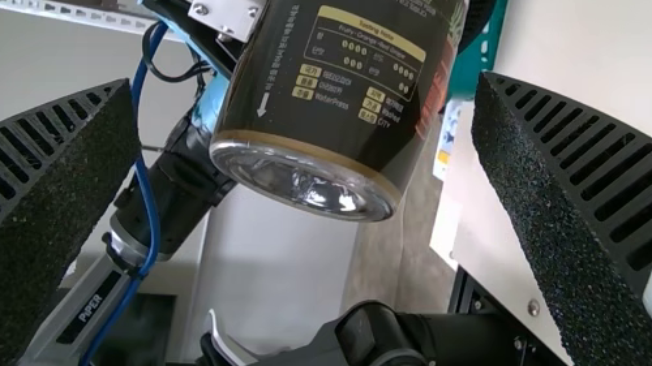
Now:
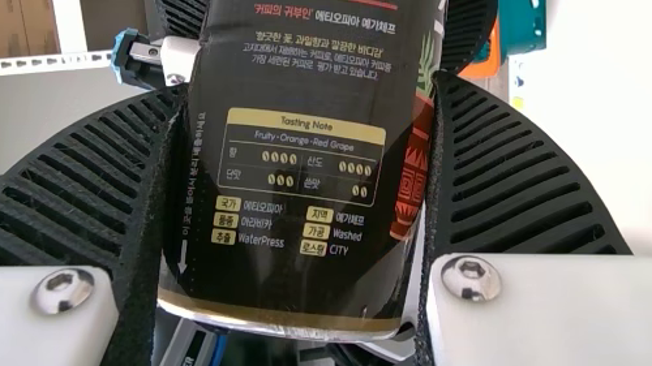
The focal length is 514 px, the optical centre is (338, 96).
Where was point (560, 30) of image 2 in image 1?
hidden
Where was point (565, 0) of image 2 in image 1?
[512, 62]
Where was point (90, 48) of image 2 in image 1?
out of view
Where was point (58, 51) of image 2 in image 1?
out of view
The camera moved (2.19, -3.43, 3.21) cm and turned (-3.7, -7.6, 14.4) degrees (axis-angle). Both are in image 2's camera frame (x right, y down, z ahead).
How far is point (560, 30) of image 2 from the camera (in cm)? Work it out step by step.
Match in image 1: hidden, so can't triangulate
Depth: about 49.7 cm
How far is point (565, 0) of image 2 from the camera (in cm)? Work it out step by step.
Match in image 1: (512, 62)
Lens distortion: small
Without the rotation = (512, 62) rotated by (3.7, 7.6, -14.4) degrees = (574, -28)
Parallax in y = -28 - 0 = -28 px
Pixels from centre = -28 - 96 = -124 px
Depth = (focal length * move down - pixels from centre * move ahead) / parallax = (514 * (-3.43) - (-124) * 3.21) / (-28) = (-1763.02 - (-398.04)) / (-28) = -1364.98 / (-28) = 48.7 cm
